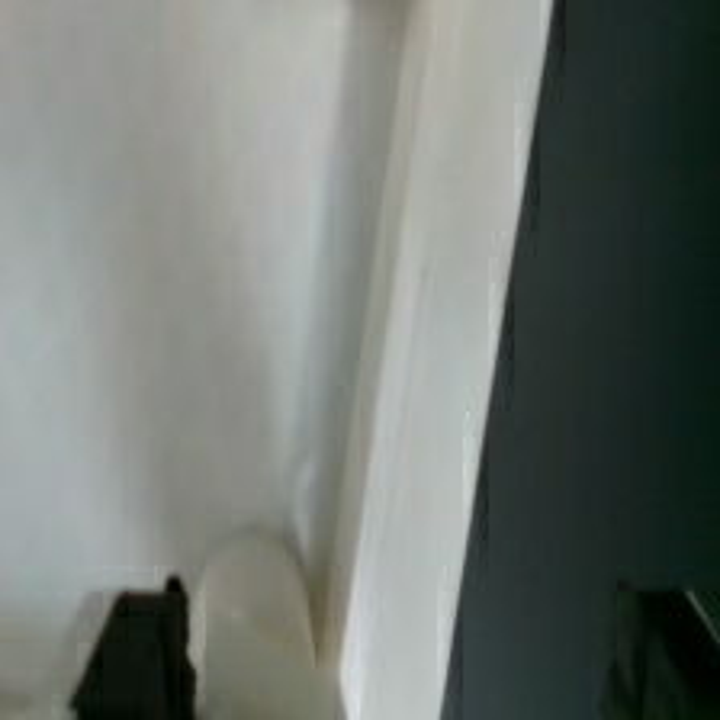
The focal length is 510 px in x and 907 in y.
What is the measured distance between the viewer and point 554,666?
0.163m

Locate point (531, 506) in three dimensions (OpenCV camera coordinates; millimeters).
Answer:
(51, 26, 156)

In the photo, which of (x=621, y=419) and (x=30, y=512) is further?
(x=621, y=419)

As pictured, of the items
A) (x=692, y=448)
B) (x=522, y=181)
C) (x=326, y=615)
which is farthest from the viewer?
(x=692, y=448)

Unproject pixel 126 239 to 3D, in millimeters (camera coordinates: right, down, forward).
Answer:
(-58, -16, 125)

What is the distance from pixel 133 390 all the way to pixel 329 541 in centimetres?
5.5

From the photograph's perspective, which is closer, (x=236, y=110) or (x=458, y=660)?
(x=236, y=110)

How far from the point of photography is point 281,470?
13.7 centimetres

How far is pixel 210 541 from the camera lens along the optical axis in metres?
0.135

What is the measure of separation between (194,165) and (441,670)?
0.092m

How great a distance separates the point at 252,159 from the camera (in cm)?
12.8

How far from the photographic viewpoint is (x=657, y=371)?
0.159 meters

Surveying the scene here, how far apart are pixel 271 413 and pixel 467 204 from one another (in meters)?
0.059

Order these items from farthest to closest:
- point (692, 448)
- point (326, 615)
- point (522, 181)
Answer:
1. point (692, 448)
2. point (326, 615)
3. point (522, 181)

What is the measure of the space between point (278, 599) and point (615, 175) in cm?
11.6

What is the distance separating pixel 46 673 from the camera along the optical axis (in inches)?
5.11

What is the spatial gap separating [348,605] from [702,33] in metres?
0.138

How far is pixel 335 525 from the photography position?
141mm

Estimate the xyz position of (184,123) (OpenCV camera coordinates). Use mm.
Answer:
(-44, -32, 125)

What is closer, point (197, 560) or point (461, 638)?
point (197, 560)

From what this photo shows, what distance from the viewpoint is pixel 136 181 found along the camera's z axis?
12.4 cm

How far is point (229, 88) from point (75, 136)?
0.036 m

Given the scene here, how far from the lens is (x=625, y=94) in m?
0.147
